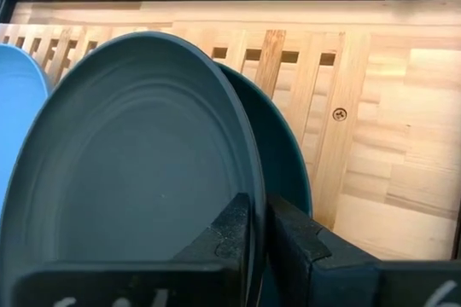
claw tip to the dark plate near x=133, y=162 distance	8 cm.
